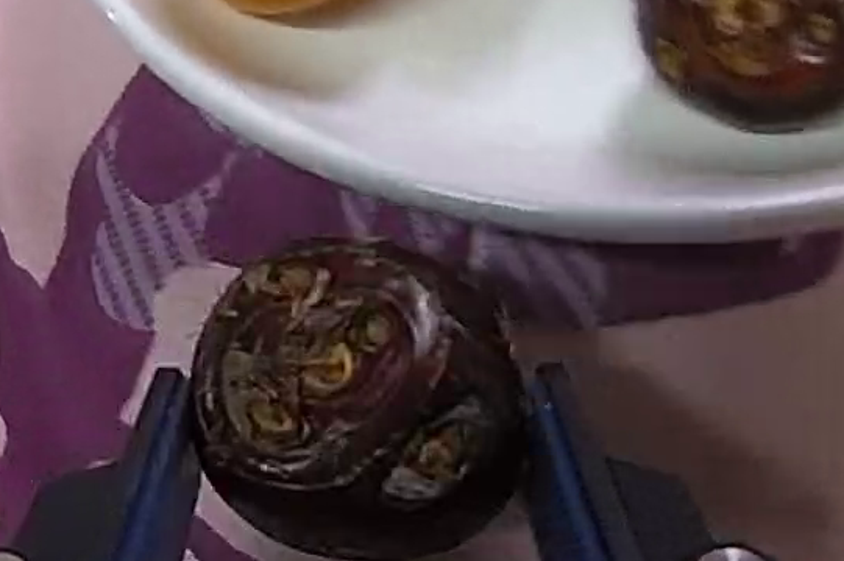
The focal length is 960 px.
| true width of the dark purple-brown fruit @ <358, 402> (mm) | 39 |
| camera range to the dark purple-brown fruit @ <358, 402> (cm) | 10.4 |
